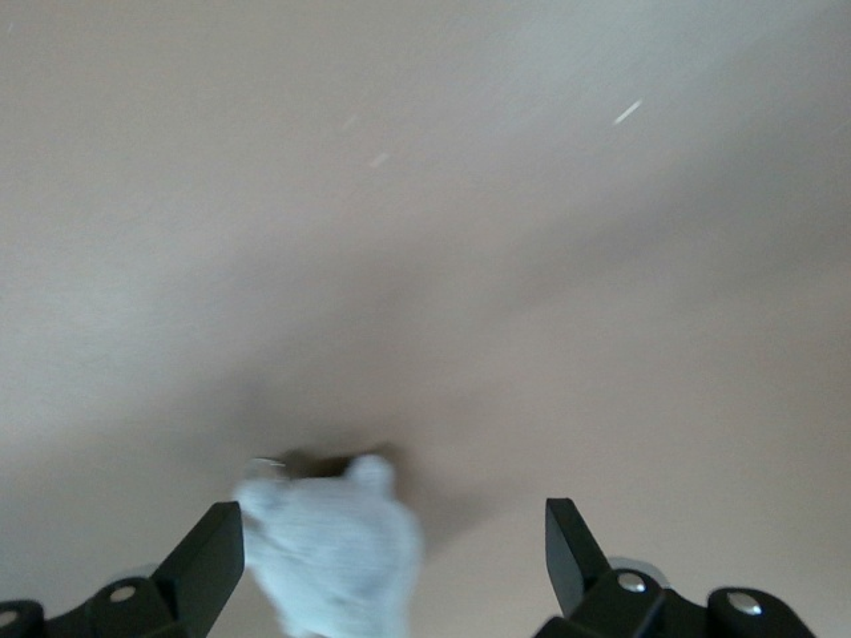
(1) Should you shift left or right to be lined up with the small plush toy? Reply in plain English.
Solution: left
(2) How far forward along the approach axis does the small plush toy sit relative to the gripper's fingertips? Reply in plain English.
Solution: The small plush toy is 0.108 metres ahead.
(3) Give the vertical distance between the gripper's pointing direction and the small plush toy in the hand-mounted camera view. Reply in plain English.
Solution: A correction of 0.074 metres down.
